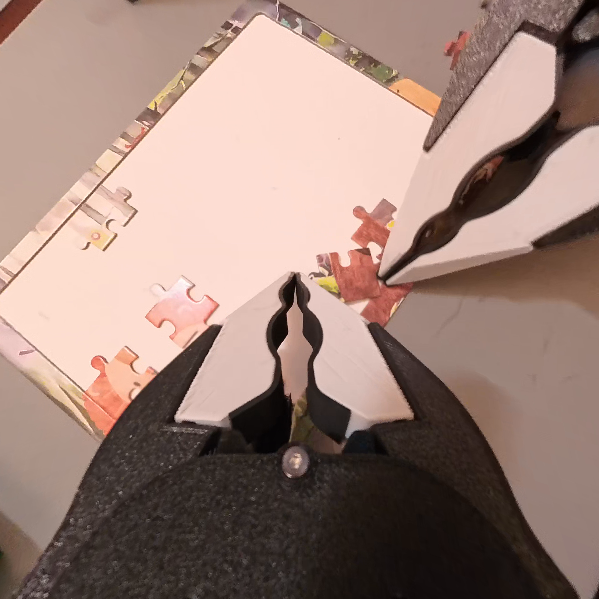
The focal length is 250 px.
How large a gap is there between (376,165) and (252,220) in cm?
8.9

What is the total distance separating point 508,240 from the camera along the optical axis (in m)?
0.10

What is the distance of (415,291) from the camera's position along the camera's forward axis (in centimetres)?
15.3

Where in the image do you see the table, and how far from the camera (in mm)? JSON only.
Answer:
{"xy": [486, 356], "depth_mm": 147}

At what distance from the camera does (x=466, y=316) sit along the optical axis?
15.0 centimetres

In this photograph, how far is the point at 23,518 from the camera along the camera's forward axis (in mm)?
140

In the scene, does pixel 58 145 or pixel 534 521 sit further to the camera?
pixel 58 145

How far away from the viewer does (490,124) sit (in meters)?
0.09

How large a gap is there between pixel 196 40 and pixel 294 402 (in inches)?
10.23

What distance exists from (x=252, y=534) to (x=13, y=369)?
197mm

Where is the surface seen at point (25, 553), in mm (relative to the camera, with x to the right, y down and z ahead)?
(-149, 139, 137)

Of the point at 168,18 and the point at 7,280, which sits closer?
the point at 7,280

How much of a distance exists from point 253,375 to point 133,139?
0.19m

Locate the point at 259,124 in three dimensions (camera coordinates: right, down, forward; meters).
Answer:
(-0.027, -0.119, 0.171)

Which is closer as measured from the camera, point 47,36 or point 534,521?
point 534,521

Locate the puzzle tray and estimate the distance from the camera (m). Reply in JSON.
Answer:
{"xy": [201, 55], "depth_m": 0.180}

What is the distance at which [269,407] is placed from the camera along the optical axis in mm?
70

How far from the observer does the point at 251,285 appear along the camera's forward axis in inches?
6.14

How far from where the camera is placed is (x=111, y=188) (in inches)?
6.58
